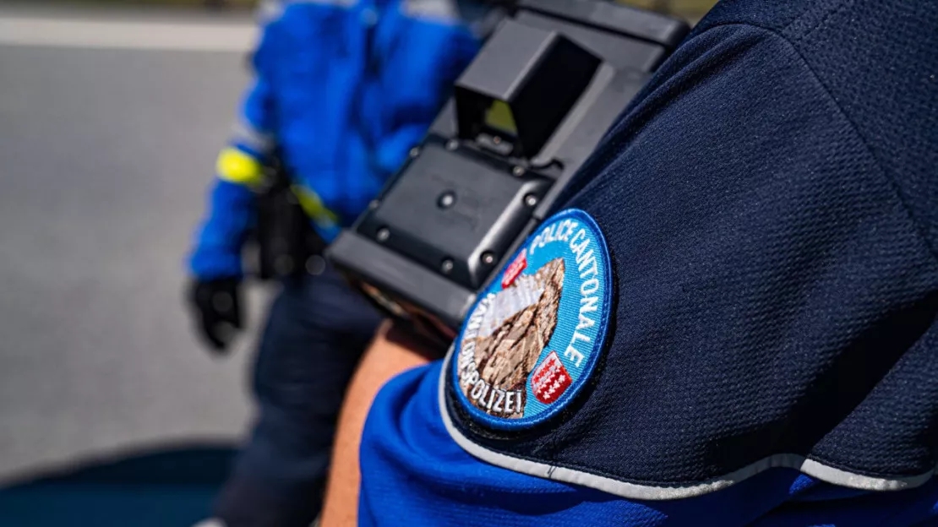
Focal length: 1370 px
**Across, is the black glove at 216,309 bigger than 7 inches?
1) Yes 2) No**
2)

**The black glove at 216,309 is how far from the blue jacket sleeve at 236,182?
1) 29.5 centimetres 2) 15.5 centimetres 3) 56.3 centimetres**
1)

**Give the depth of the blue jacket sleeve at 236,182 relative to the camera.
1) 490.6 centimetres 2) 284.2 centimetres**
2)

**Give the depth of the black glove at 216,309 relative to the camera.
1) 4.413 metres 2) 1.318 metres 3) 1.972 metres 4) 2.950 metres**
4)

